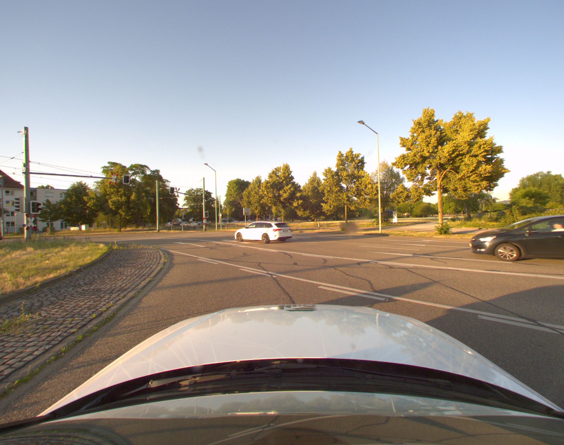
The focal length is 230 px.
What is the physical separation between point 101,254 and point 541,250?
52.4 feet

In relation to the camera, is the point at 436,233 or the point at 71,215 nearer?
the point at 436,233

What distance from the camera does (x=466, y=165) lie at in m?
15.3

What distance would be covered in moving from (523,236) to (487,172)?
33.9 ft

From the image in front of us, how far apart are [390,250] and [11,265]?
14.1 m

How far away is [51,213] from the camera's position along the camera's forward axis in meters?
40.2

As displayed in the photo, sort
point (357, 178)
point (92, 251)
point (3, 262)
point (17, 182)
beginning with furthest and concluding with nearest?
point (17, 182) → point (357, 178) → point (92, 251) → point (3, 262)

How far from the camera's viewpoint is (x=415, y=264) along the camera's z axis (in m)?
7.55

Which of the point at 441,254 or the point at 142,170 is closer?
the point at 441,254

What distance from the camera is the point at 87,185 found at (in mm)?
50044

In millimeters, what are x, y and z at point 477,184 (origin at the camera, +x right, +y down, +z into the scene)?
(13688, -2608, 15598)

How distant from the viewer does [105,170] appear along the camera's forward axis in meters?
45.8

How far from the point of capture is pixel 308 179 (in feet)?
131

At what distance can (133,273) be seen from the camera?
678 centimetres

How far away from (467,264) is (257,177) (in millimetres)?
41478

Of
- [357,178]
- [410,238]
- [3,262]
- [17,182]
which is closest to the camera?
[3,262]

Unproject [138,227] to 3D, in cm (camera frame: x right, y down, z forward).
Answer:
(-3056, 97, 5207)

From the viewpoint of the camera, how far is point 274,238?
14.9m

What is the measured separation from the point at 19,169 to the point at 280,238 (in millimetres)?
25382

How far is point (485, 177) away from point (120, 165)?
57.2 m

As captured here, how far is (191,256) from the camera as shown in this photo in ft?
33.7

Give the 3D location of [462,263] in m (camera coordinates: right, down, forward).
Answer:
(5.93, 1.34, 7.42)

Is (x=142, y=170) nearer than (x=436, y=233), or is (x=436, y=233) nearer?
(x=436, y=233)
